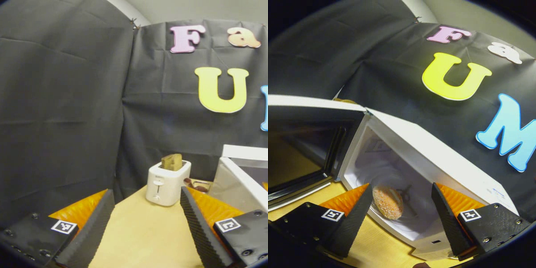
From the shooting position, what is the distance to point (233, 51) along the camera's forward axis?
62.8 cm

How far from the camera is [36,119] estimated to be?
53.1 centimetres

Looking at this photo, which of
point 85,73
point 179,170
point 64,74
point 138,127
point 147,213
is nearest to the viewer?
point 147,213

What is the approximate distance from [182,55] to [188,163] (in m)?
0.813

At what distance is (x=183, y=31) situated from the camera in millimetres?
805

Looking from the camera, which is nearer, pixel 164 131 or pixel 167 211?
pixel 167 211

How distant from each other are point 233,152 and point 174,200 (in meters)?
0.331

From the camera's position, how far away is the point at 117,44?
862 mm

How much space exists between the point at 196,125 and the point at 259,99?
0.462m

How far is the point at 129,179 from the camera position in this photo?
105.0 centimetres

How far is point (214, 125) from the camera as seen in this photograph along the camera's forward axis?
0.744m

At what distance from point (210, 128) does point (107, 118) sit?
2.090 ft

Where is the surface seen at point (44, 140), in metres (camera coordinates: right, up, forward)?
(-0.420, -0.039, 0.573)

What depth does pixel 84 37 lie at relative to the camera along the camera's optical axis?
2.082 ft

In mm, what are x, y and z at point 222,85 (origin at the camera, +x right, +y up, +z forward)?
(543, 337, 705)

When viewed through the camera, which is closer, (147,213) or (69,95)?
(147,213)

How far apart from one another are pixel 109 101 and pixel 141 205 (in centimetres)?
70.3

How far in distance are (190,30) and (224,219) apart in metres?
1.283

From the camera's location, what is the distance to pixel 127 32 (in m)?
0.932

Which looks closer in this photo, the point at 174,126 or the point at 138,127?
the point at 174,126

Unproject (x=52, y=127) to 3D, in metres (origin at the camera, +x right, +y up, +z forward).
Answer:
(-0.393, 0.030, 0.601)

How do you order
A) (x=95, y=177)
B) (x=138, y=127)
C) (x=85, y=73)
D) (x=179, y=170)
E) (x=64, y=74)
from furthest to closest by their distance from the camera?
1. (x=138, y=127)
2. (x=95, y=177)
3. (x=85, y=73)
4. (x=64, y=74)
5. (x=179, y=170)

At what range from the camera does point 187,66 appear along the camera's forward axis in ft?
2.646
